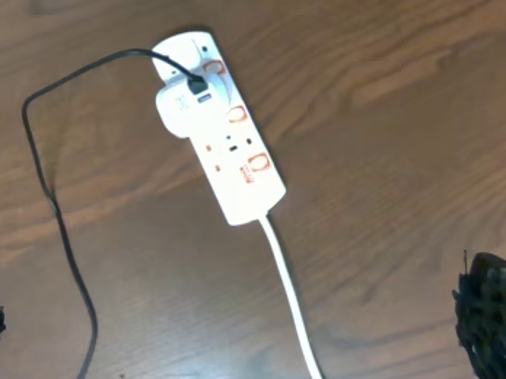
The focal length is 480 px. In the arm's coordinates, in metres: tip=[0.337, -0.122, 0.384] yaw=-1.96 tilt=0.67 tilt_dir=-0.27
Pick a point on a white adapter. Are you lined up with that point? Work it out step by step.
White adapter: pixel (206, 115)
Spot straight below the gripper: (247, 259)
Offset right in the image ~ -0.038 m
Offset up in the image ~ 0.134 m
Image right, in the arm's axes = (cos(yaw), sin(yaw)) = (cos(-1.96), sin(-1.96)) = (-0.379, -0.925)
Image up, in the arm's axes = (-sin(yaw), cos(yaw)) = (0.925, -0.379)
Move = offset right * image right + offset up * image up = -0.038 * (-0.379, -0.925) + 0.134 * (0.925, -0.379) = (0.138, -0.016) m
New position = tip + move = (0.337, -0.122) + (0.138, -0.016) = (0.475, -0.138) m
Distance to move = sqrt(0.138**2 + (-0.016)**2) = 0.139 m
Lined up (within 0.02 m)? 0.139 >= 0.02, so no
